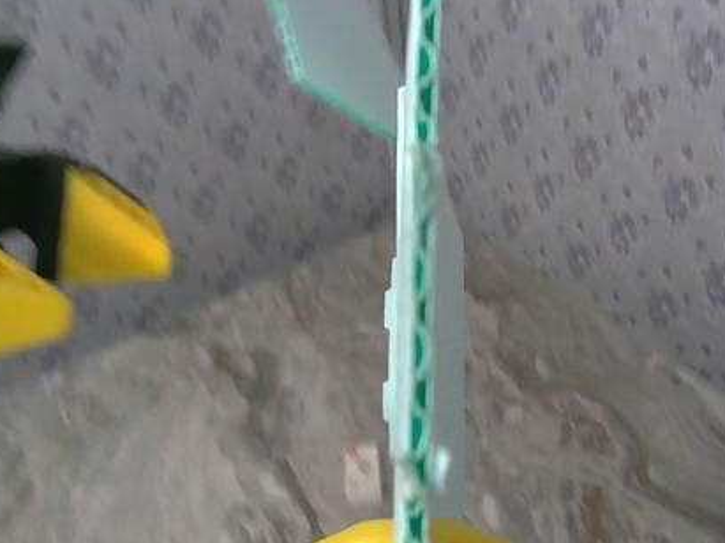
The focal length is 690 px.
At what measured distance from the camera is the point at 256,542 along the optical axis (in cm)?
57.5

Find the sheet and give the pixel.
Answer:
(413, 312)

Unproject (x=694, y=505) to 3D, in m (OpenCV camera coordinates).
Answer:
(0.272, 0.192, 0.542)

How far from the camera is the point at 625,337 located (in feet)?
2.35

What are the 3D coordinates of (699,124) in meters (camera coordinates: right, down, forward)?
(0.286, -0.125, 0.572)

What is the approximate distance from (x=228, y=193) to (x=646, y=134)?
1.651 ft

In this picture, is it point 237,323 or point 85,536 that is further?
point 237,323

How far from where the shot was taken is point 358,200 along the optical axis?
1.00 m

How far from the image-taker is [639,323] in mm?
727

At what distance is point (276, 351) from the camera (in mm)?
773

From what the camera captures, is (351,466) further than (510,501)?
Yes

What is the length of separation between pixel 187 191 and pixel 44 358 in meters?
0.27

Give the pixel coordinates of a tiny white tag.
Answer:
(358, 475)

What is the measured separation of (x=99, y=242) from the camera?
34.3 cm

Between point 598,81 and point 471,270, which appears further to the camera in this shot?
point 471,270

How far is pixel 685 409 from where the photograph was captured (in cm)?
62.4

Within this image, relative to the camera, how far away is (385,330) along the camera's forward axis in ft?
2.54

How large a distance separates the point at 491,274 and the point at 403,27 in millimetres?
333

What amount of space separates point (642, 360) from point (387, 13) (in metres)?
0.52
